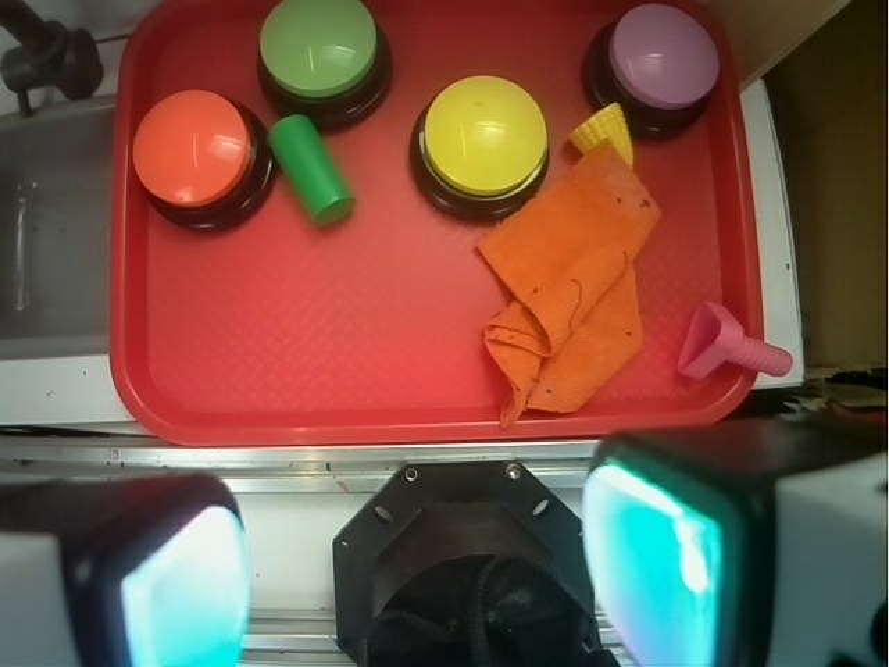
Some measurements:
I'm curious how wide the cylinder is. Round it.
1 in
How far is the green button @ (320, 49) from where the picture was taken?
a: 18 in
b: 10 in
b
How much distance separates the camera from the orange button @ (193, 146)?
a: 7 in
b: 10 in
b
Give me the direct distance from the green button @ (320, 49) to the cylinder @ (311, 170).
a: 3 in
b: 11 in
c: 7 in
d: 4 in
a
